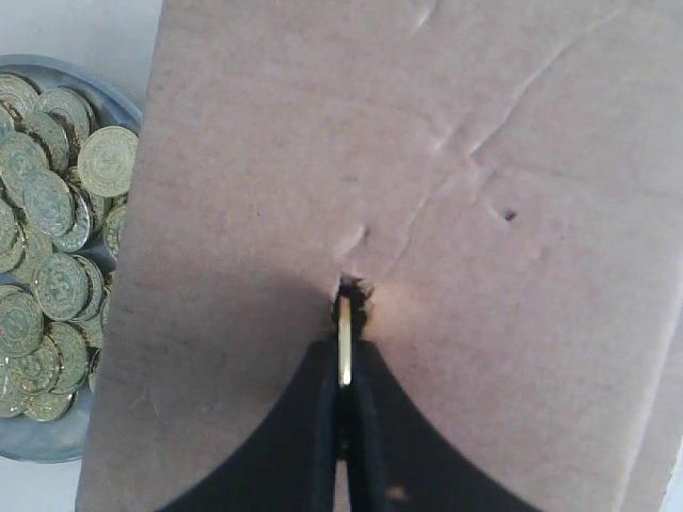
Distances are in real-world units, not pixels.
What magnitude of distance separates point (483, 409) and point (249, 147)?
0.083 meters

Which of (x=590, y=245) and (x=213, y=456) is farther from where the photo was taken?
(x=213, y=456)

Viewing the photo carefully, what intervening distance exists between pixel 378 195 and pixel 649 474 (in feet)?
0.274

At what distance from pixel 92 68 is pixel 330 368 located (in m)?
0.231

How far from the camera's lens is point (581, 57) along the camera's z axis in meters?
0.111

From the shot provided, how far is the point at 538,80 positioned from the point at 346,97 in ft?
0.139

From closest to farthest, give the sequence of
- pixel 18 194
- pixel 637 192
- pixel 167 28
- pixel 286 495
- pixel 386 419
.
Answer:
pixel 286 495 → pixel 386 419 → pixel 637 192 → pixel 167 28 → pixel 18 194

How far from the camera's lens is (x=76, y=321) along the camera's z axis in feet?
0.877

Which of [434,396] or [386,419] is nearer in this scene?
[386,419]

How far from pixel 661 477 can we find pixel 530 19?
10.1 cm

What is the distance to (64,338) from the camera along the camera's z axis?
0.271 m

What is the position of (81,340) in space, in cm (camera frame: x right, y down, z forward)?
(-13.0, 5.3, 26.8)

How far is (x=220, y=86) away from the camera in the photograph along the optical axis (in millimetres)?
132

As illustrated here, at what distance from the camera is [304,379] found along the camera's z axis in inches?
3.80

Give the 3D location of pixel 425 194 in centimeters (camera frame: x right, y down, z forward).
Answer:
(2.0, -0.9, 12.0)

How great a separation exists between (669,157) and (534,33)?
38 millimetres

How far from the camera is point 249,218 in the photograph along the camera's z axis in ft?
0.433

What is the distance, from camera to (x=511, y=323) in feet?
0.384

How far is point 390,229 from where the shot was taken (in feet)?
0.404

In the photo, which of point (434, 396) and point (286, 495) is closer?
point (286, 495)

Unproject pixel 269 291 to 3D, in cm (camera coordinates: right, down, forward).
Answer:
(-1.8, 1.4, 13.2)

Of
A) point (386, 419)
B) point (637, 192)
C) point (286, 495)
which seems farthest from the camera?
point (637, 192)

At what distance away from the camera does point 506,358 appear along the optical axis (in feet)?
0.387
